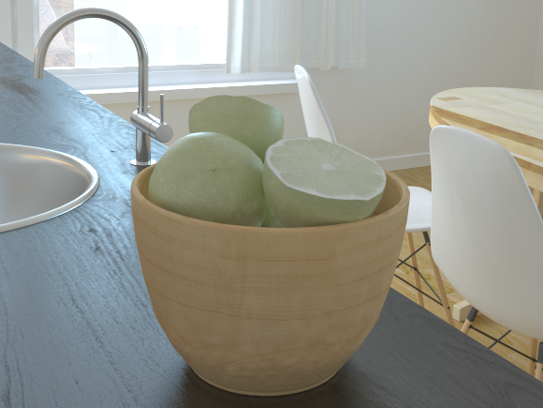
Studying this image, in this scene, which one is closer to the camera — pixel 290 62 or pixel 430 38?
pixel 290 62

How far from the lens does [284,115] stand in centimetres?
424

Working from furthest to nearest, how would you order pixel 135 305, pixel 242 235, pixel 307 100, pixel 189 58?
1. pixel 189 58
2. pixel 307 100
3. pixel 135 305
4. pixel 242 235

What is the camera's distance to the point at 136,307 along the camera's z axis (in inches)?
29.3

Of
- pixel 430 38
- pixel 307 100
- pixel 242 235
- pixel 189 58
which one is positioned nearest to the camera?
pixel 242 235

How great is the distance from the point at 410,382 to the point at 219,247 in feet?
0.65

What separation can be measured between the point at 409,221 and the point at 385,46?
2.14m

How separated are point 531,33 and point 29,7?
9.67 feet

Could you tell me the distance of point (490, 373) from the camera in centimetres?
64

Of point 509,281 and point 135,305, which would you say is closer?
point 135,305

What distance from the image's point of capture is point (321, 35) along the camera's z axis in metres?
4.09

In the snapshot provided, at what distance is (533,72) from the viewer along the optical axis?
5.01 meters

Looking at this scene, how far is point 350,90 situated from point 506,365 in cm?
381

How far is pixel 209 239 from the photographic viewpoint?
54cm

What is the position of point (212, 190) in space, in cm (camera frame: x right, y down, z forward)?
(-4, -1, 56)

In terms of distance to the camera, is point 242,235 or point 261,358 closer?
point 242,235

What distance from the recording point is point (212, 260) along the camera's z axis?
0.54 meters

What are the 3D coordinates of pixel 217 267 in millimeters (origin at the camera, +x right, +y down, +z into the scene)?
(-34, 40, 540)

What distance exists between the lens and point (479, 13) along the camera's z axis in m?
4.66

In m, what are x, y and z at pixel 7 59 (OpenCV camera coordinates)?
(-0.61, -0.34, 1.98)

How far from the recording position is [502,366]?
654 millimetres

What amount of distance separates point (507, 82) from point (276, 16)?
1.75m

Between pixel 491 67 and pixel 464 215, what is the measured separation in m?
3.30
